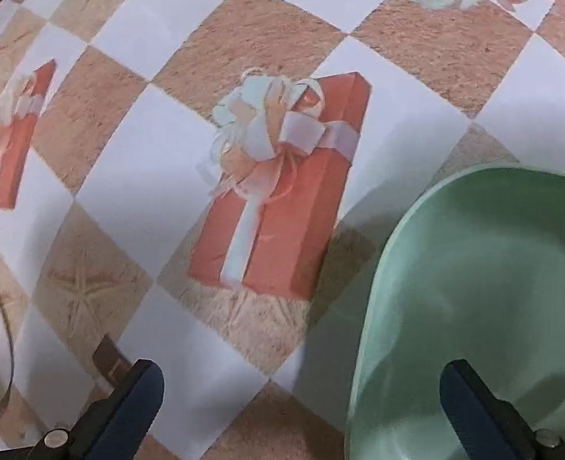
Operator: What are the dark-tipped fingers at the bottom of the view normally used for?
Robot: Gripping and picking things up
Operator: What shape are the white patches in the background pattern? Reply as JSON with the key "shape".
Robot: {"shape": "diamond"}
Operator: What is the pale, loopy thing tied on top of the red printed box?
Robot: A ribbon bow
Operator: What is the distance between the camera and the checked tablecloth at <250, 18> in inches? No need to be exact. Use a full sentence.
Robot: In this image, the depth of the checked tablecloth at <250, 18> is roughly 6 inches.
